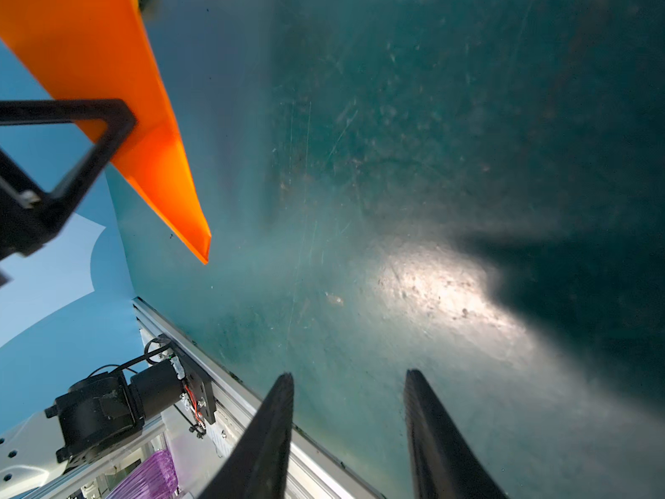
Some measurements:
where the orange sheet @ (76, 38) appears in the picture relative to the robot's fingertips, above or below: above
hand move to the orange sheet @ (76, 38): 13 centimeters left, 10 centimeters up and 10 centimeters forward
